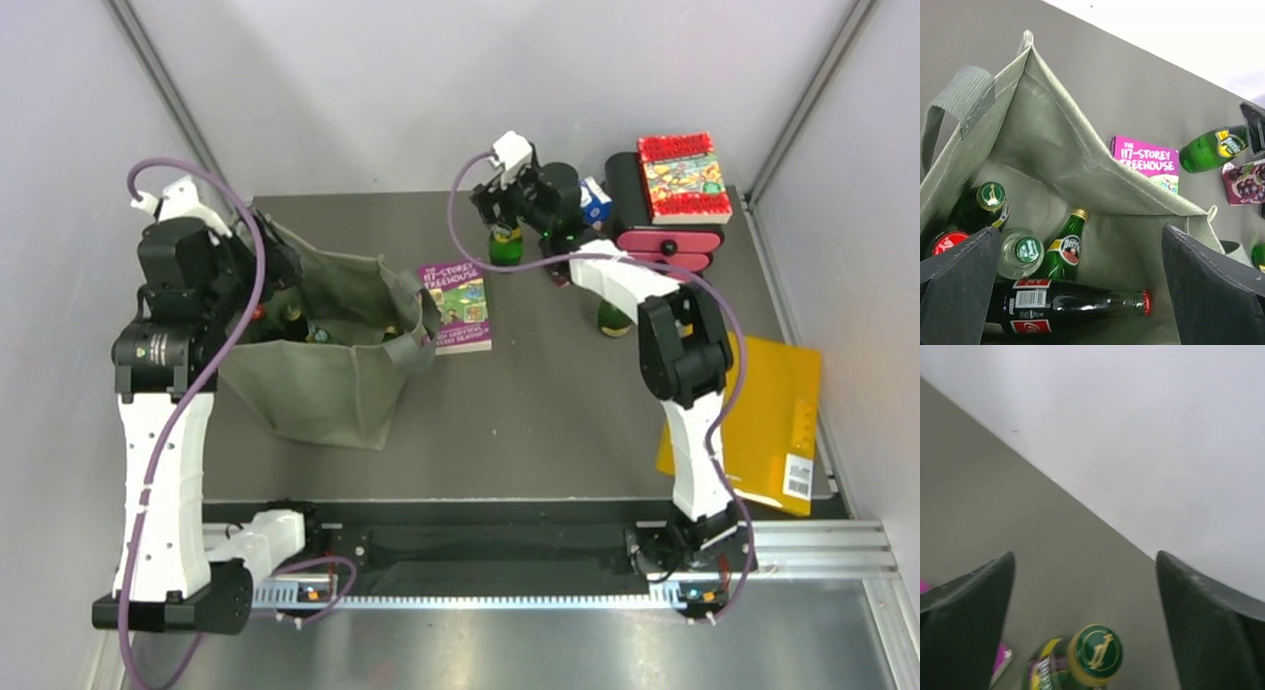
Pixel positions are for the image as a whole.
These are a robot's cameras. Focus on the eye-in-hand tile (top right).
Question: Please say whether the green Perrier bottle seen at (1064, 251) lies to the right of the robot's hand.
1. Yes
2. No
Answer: 2. No

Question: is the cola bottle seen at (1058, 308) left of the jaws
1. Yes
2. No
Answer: 1. Yes

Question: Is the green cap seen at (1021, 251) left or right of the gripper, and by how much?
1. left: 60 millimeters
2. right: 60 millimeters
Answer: 1. left: 60 millimeters

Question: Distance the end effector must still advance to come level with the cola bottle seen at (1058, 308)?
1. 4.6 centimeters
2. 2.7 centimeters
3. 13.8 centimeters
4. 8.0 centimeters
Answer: 1. 4.6 centimeters

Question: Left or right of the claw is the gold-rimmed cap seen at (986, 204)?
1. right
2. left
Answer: 2. left

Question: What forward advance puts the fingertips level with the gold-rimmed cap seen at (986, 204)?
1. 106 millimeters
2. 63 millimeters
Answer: 1. 106 millimeters

